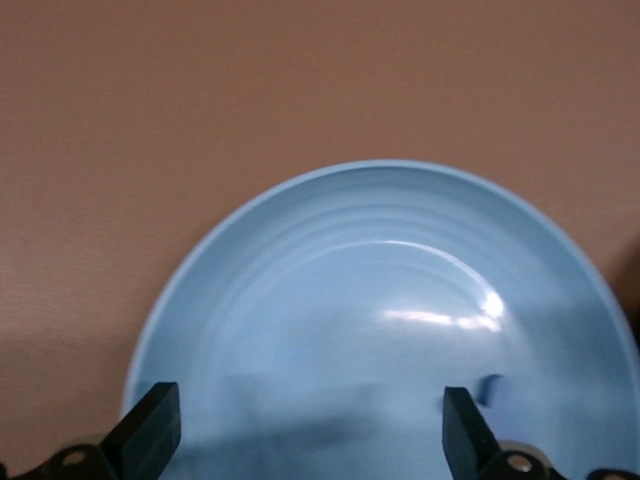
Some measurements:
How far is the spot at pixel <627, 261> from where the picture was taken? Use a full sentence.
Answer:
From where the picture was taken, the spot at pixel <627, 261> is about 21.0 centimetres away.
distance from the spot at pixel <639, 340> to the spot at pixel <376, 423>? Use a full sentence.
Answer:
The estimated distance from the spot at pixel <376, 423> to the spot at pixel <639, 340> is 13.1 centimetres.
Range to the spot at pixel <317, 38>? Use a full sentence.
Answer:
Looking through the camera, the spot at pixel <317, 38> is about 21.7 centimetres away.
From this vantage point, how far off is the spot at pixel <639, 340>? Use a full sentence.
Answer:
The camera sees the spot at pixel <639, 340> at a depth of 20.2 centimetres.
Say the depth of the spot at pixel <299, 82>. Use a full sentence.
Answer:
The depth of the spot at pixel <299, 82> is 21.2 centimetres.
